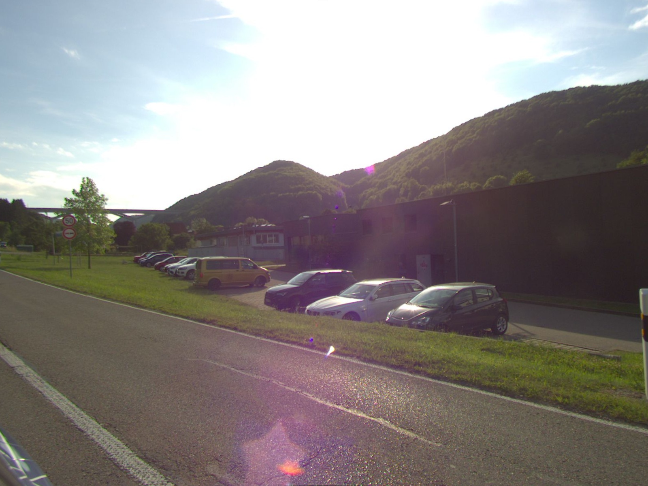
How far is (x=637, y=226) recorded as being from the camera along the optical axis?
54.8 feet

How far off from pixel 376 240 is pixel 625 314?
18.6m

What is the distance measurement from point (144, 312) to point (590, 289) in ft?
61.2

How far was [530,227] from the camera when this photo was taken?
20.7 m

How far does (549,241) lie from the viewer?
19923mm

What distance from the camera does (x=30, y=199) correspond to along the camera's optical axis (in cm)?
1932

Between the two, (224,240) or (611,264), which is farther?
(224,240)

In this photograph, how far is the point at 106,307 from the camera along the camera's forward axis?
10.0 m

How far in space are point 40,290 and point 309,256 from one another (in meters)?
26.0

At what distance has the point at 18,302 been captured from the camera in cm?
1081

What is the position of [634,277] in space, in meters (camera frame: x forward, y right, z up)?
(16.93, 13.04, -1.42)

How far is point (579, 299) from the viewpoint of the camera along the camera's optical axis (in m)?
18.7

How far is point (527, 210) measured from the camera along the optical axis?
20884 mm

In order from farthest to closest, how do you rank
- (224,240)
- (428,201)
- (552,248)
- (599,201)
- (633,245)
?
(224,240), (428,201), (552,248), (599,201), (633,245)

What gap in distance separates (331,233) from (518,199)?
61.5 feet

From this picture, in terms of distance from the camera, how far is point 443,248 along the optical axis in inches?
1014

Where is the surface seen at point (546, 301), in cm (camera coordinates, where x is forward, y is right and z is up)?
(1757, 972, -248)

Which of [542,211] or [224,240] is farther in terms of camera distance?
[224,240]

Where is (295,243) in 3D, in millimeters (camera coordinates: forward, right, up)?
(44734, -3144, -36)

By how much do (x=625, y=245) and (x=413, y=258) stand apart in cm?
1290

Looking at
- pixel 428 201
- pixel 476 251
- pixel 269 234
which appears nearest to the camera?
pixel 476 251

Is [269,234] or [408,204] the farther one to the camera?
[269,234]

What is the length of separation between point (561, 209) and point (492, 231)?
12.8ft
